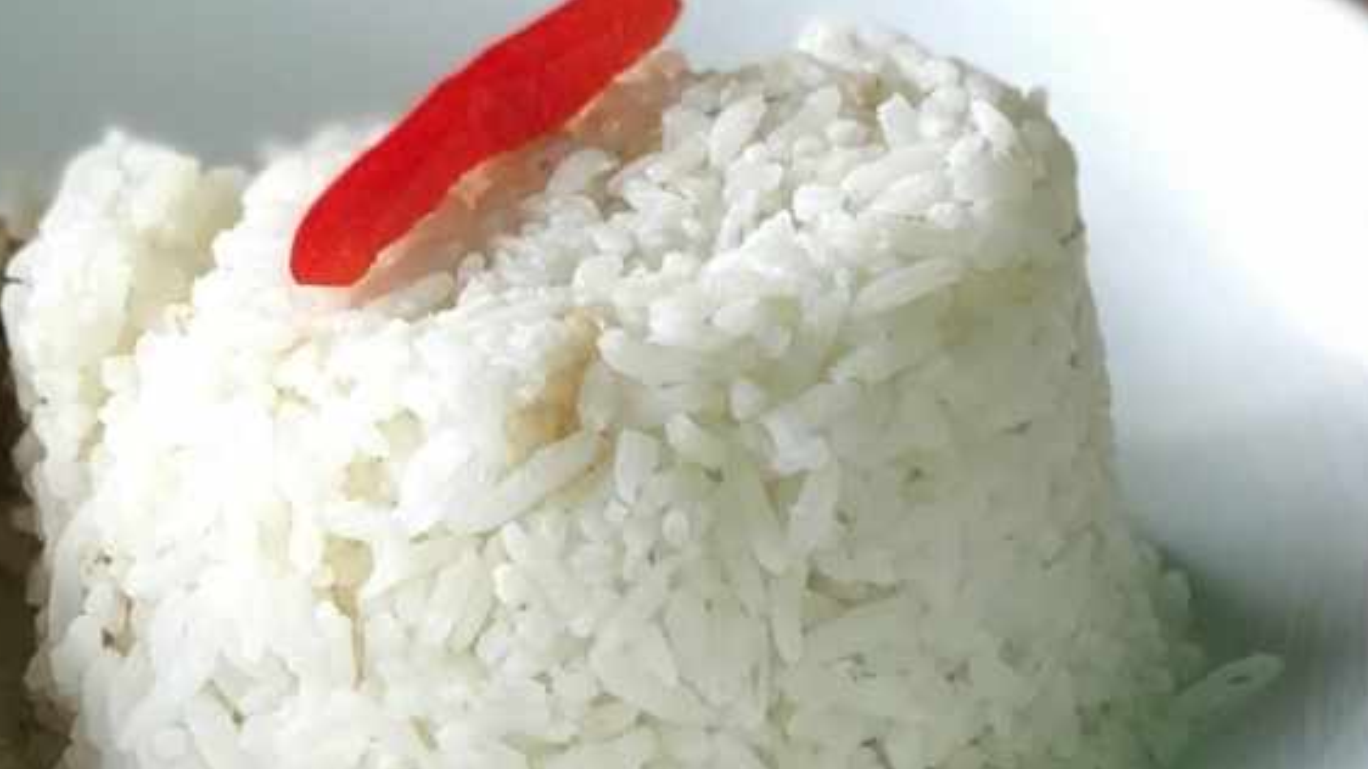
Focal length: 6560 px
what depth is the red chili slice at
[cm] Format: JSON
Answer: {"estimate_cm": 56.0}
